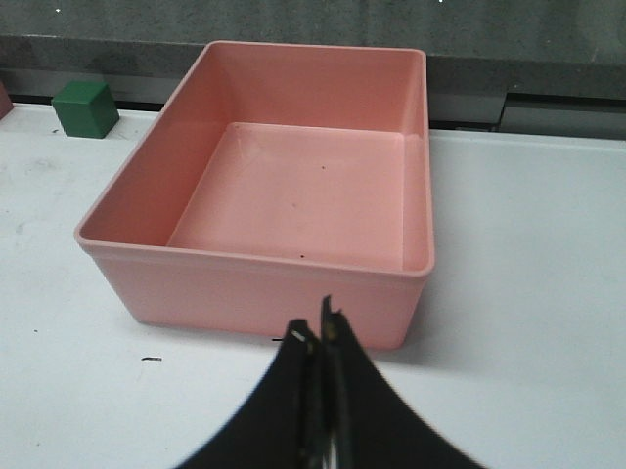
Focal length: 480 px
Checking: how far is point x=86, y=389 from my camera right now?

The z-distance from the camera to point x=86, y=389 is 36 cm.

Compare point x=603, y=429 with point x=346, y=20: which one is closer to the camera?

Of point x=603, y=429 and point x=346, y=20, the shallower in depth is point x=603, y=429.

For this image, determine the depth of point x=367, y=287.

By my estimate, point x=367, y=287 is 31 cm from the camera.

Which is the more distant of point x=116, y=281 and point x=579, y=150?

Out of point x=116, y=281 and point x=579, y=150, the one further from the camera is point x=579, y=150.

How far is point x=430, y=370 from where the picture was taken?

Point x=430, y=370 sits 36 cm from the camera.

